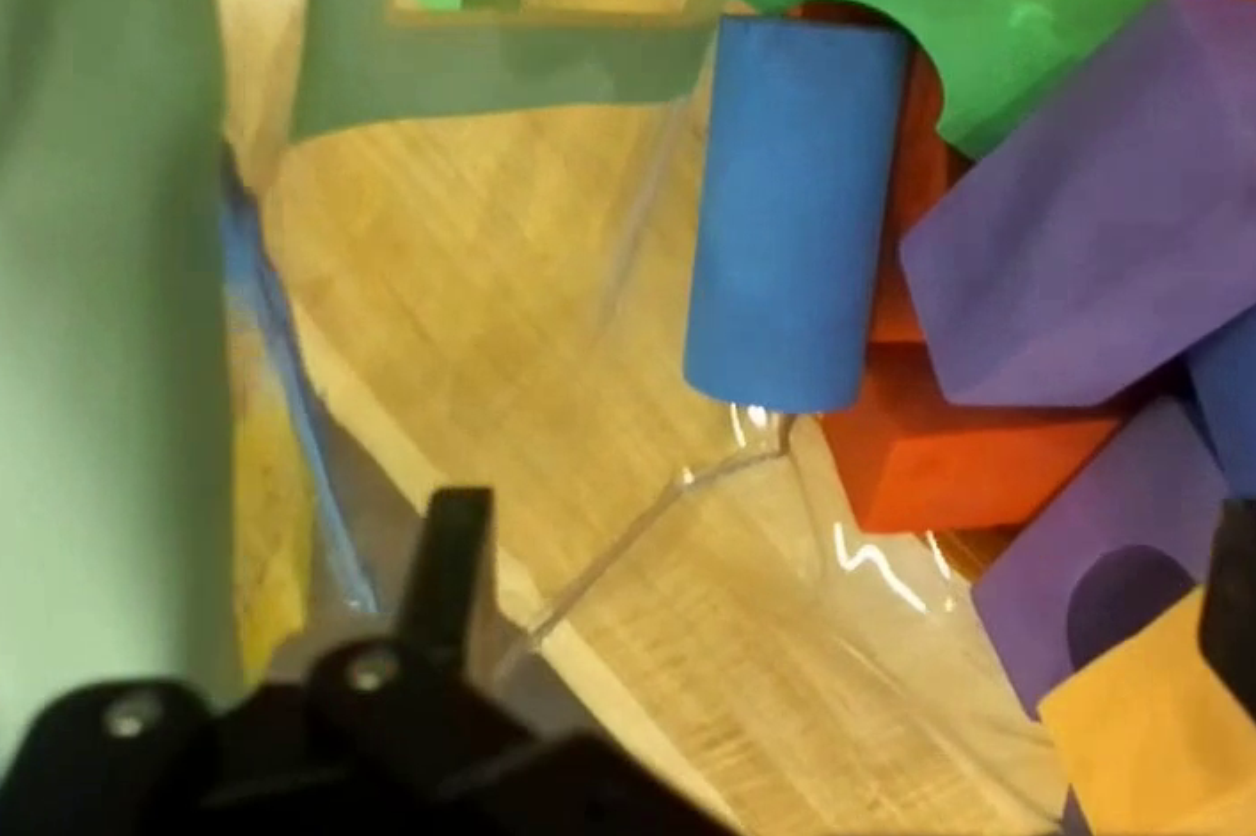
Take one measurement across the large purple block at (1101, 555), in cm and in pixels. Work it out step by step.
Actual size ≈ 3.4 cm
Edges: (1055, 499), (1153, 619)
Size in pixels = sqrt((1153 - 1055)^2 + (619 - 499)^2) = 155 px
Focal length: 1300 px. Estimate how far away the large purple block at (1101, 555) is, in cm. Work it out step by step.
Distance from the camera = focal length * actual size / size in pixels = 1300 * 3.4 / 155 = 28.5 cm
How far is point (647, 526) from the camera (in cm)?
41.1
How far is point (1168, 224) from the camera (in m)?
0.20
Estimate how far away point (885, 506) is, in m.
0.30
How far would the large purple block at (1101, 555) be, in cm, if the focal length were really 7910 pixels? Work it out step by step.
Distance from the camera = focal length * actual size / size in pixels = 7910 * 3.4 / 155 = 173.5 cm
